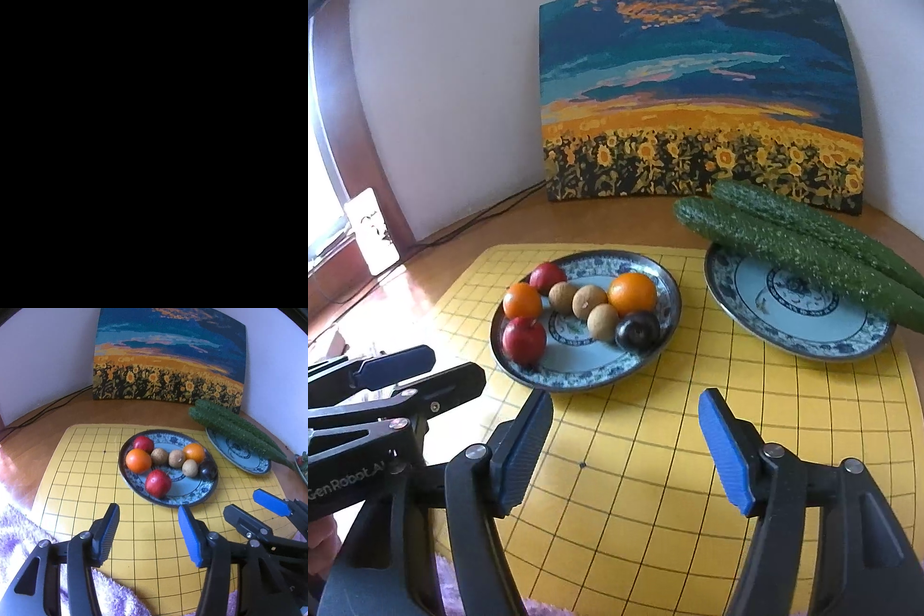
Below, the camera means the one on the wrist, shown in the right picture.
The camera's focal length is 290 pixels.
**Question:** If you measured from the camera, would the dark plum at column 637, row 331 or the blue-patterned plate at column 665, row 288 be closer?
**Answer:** The dark plum

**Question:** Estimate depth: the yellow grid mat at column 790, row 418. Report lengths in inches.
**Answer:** 5.6 inches

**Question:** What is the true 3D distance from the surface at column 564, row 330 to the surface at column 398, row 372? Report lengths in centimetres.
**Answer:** 12.6 centimetres

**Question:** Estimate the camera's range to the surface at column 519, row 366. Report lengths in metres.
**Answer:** 0.193 metres

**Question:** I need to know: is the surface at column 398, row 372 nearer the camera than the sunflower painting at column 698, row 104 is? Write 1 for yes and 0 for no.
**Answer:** 1

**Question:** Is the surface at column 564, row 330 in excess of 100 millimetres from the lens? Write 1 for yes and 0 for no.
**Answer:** 1

